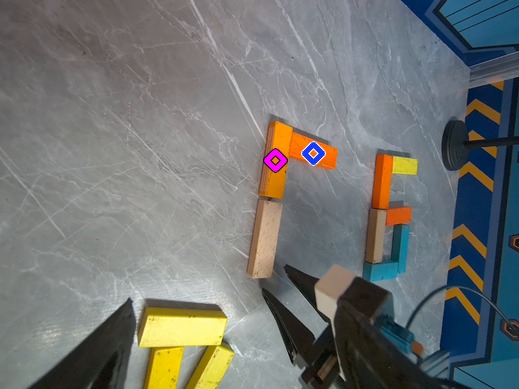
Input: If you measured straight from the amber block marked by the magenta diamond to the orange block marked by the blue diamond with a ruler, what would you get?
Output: 6.4 centimetres.
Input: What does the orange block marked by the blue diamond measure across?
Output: 3.2 centimetres.
